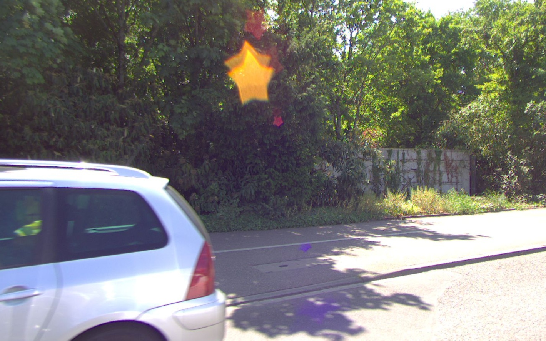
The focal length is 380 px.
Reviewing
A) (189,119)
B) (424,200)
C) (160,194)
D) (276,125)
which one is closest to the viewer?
(160,194)

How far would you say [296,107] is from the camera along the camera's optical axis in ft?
32.0

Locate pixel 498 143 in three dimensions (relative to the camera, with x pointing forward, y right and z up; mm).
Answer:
(22906, 14021, 1587)

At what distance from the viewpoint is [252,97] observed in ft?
30.2

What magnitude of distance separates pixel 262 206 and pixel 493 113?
23243 mm

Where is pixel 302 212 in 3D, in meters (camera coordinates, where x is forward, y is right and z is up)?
(10.15, 0.80, -1.09)

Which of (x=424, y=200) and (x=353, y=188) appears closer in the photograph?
(x=353, y=188)

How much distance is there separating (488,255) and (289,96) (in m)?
5.32

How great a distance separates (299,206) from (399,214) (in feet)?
10.6

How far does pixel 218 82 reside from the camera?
911 cm

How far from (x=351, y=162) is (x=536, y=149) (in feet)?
41.4

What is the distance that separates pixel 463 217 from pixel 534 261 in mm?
5009

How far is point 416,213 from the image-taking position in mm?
11519

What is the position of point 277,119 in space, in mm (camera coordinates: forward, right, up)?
(9977, 125, 1285)

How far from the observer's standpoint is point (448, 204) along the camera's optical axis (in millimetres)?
13253

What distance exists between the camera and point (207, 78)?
891cm

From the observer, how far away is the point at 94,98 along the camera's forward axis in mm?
8834

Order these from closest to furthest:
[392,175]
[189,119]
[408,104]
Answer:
[189,119], [392,175], [408,104]

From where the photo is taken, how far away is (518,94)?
61.0 ft

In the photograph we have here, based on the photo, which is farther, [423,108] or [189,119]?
[423,108]

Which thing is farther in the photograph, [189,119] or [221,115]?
[221,115]

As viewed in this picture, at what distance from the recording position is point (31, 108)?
8459 millimetres

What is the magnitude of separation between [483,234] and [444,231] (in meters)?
0.80
